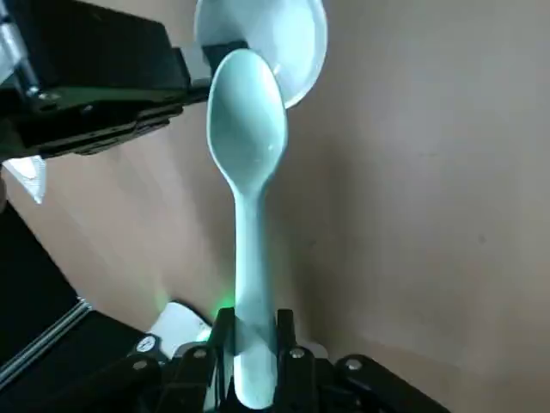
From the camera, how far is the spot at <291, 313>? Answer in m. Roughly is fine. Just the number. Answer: 0.14
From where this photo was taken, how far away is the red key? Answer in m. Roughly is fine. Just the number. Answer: No red key in this image.
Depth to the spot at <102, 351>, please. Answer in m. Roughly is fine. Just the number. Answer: 0.96
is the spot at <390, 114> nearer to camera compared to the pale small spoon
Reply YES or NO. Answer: NO.
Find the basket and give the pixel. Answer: Not in view.
